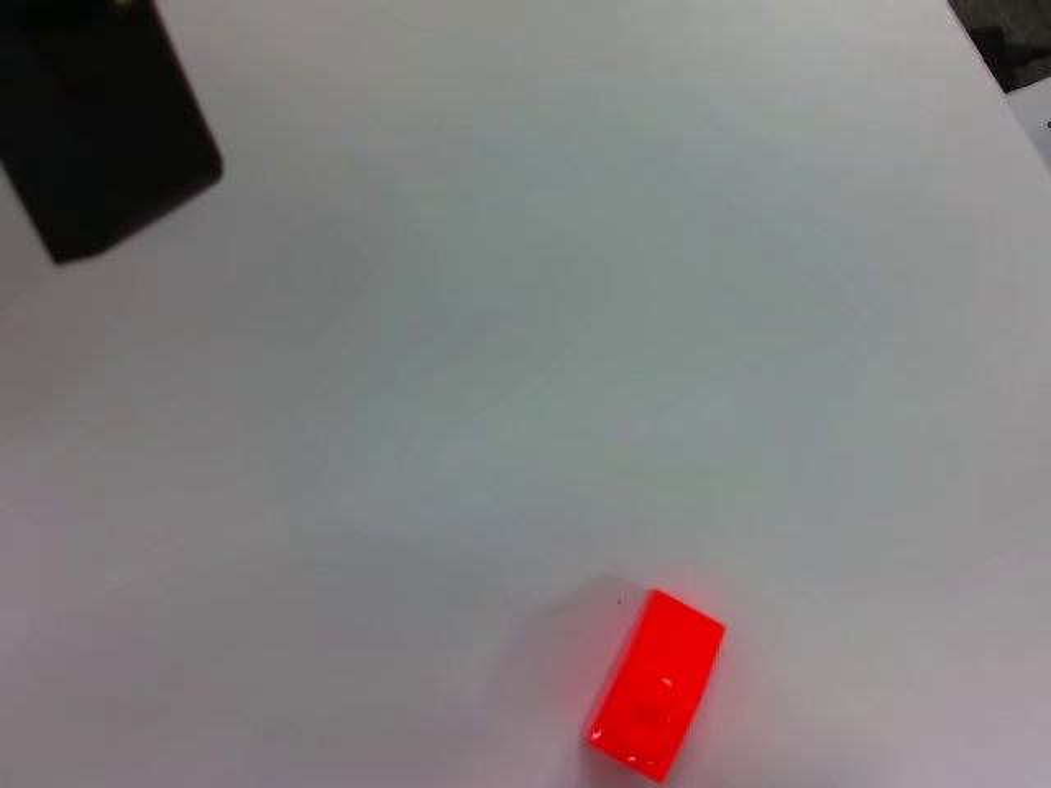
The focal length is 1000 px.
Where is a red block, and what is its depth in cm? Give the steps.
Location: (657, 680)
Endpoints: (615, 666), (698, 705)
Apparent span = sqrt((698 - 615)^2 + (705 - 666)^2) = 92 px
True span: about 1.6 cm
Depth = focal length * true span / apparent span = 1000 * 1.6 / 92 = 17.4 cm
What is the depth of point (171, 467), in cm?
20.7
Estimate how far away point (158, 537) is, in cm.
20.4
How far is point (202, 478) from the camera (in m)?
0.206
